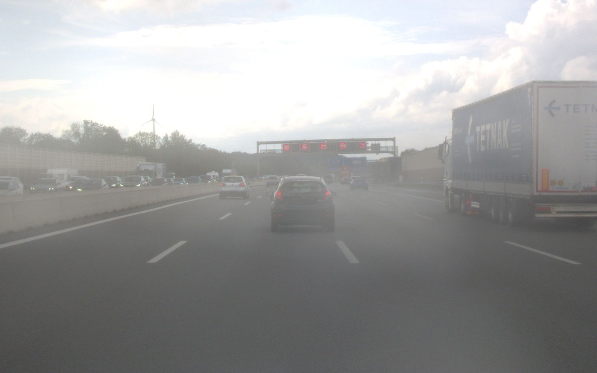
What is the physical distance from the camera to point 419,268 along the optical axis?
17228mm

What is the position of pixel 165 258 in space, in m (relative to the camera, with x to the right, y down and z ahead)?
(-2.35, 1.35, 19.12)

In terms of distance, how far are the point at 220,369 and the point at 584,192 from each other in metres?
20.5

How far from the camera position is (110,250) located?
2097 cm

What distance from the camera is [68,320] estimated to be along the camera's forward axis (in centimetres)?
1106

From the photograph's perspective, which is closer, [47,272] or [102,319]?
[102,319]

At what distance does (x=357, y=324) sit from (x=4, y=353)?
3567 mm

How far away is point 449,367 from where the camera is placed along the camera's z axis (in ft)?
27.6

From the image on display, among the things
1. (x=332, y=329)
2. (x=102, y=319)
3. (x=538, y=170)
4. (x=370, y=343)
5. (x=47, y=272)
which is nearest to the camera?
(x=370, y=343)

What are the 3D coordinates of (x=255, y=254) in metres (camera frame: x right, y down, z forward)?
(-0.78, 1.35, 20.19)

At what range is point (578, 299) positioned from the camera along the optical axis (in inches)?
510

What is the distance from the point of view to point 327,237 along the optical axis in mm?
25503

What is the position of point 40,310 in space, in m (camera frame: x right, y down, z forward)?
(-2.88, 1.42, 11.97)

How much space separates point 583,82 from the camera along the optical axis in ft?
88.7

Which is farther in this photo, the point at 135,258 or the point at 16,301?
the point at 135,258

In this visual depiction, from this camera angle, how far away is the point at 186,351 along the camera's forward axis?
30.0 feet

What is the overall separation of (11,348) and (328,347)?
9.19 ft

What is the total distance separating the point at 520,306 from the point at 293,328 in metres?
3.09

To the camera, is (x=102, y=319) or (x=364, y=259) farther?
(x=364, y=259)

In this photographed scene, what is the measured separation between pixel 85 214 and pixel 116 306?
2382 cm

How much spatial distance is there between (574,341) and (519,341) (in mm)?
491

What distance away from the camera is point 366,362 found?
28.2 ft

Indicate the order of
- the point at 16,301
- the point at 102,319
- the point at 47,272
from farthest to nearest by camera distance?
the point at 47,272 > the point at 16,301 > the point at 102,319
